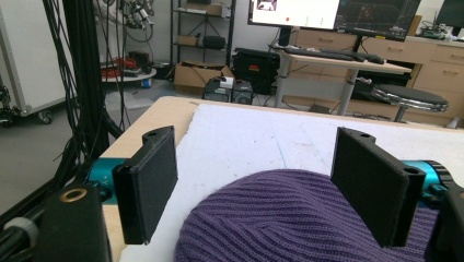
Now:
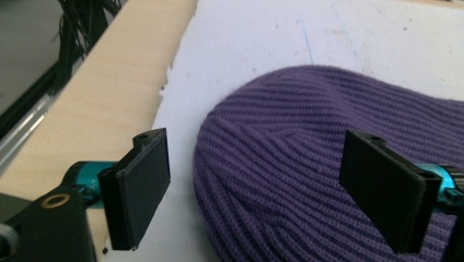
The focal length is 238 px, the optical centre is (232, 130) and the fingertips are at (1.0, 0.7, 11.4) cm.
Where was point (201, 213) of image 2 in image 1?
out of view
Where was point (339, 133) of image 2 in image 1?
[310, 224]
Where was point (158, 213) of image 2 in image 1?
out of view
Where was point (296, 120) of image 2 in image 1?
[270, 214]
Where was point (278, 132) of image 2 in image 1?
[254, 225]
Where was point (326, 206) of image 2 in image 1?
out of view
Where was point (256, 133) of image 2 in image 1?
[234, 225]
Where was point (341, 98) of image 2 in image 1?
[311, 195]
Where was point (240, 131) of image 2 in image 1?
[219, 224]
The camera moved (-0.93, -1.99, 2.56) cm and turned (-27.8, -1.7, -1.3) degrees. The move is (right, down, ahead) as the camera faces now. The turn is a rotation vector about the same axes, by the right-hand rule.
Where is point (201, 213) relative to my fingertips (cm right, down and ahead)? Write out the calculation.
Match in image 1: out of view, so can't triangulate
Estimated depth ≈ 13.3 cm
Right of the camera = (x - centre x) × depth / focal length = (201 - 232) × 13.3 / 238 = -1.7 cm
Down from the camera = (y - centre y) × depth / focal length = (213 - 130) × 13.3 / 238 = 4.6 cm
From the fingertips = (right, down, depth) - fingertips = (-1.7, 4.6, 13.3) - (1.0, 0.7, 11.4) = (-2.7, 3.9, 1.9) cm
Between the fingers? no
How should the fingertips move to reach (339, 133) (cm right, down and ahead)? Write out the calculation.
Match in image 1: (310, 224)
Lens distortion: small
Without the rotation = (310, 224) rotated by (27.8, 1.7, 1.3) degrees = (312, 106)
Disparity in x = 312 - 339 = -27 px
Pixels from centre = 312 - 232 = 80 px
Depth = (focal length × move right - pixels from centre × move ahead) / disparity = (238 × (-0.93) - 80 × 2.56) / (-27) = (-221.34 - 204.8) / (-27) = -426.14 / (-27) = 15.8 cm
Right of the camera = (x - centre x) × depth / focal length = (339 - 232) × 15.8 / 238 = 7.1 cm
Down from the camera = (y - centre y) × depth / focal length = (133 - 130) × 15.8 / 238 = 0.2 cm
From the fingertips = (right, down, depth) - fingertips = (7.1, 0.2, 15.8) - (1.0, 0.7, 11.4) = (6.1, -0.5, 4.4) cm
Between the fingers? no
